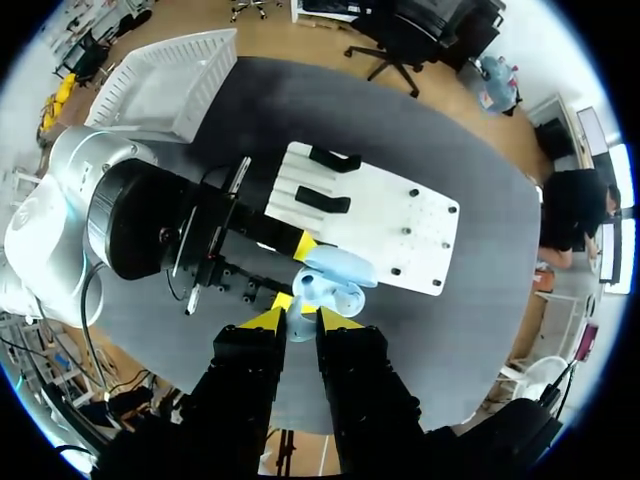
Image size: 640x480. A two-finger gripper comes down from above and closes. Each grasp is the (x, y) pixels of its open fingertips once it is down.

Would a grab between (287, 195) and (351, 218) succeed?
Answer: Yes

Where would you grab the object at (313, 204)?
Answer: [[316, 218], [325, 188]]

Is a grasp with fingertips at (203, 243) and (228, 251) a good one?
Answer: No

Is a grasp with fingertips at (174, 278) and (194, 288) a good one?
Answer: No

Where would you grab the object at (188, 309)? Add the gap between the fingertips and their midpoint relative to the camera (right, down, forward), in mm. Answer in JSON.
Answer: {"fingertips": [[189, 293], [218, 301]], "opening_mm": 30, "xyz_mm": [-96, 60, 171]}

